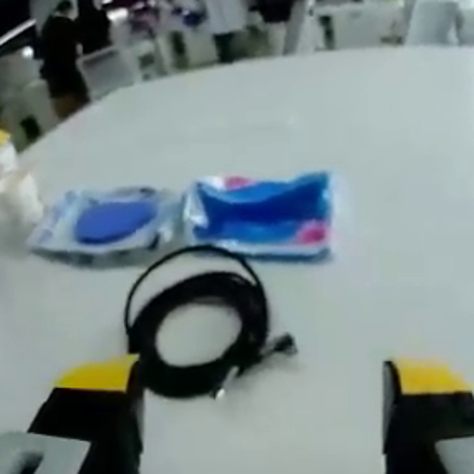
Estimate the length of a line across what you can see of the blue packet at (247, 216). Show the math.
Actual span ≈ 13.2 cm
Endpoints: (183, 216), (330, 216)
Span in the image = 330 - 183 = 147 px
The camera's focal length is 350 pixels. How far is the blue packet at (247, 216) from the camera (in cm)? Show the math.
Depth = focal length * actual span / span in the image = 350 * 13.2 / 147 = 31.4 cm
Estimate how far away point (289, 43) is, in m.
1.542
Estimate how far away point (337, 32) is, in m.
2.726
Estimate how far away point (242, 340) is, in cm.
20.4
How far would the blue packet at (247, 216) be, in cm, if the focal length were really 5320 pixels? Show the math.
Depth = focal length * actual span / span in the image = 5320 * 13.2 / 147 = 477.7 cm
